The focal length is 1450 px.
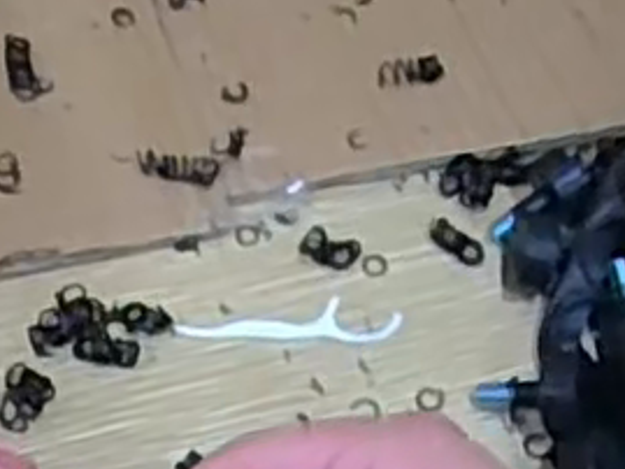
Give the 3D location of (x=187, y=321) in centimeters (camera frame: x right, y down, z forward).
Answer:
(-3.8, 2.6, 43.8)

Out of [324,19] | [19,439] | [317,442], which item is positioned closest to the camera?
[317,442]

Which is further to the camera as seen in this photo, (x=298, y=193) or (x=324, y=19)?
(x=324, y=19)

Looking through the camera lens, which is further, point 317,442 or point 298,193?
point 298,193

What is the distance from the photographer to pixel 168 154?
47.3 centimetres

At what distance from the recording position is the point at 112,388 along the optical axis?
16.47 inches

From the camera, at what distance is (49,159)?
468 millimetres

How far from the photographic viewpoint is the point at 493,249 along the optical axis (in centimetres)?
46.3

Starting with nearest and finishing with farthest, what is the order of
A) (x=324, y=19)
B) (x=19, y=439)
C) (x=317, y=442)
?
(x=317, y=442) → (x=19, y=439) → (x=324, y=19)

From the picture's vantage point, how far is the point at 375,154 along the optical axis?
48.2 cm

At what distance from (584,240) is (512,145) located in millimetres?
59

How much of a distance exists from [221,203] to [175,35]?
7.9 centimetres

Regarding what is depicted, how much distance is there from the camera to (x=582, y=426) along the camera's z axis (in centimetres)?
39.7

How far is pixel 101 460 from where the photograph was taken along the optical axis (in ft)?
1.308

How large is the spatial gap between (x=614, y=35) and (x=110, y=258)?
20.7cm

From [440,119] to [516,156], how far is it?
2.9cm

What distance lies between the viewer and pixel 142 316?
43.8cm

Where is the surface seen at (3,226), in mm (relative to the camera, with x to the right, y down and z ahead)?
(-96, -2, 452)

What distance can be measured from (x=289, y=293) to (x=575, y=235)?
8.9cm

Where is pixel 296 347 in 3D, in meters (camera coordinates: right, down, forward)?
(-0.005, 0.034, 0.434)

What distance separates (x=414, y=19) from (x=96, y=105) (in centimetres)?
12.1

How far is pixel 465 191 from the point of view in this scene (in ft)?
1.572
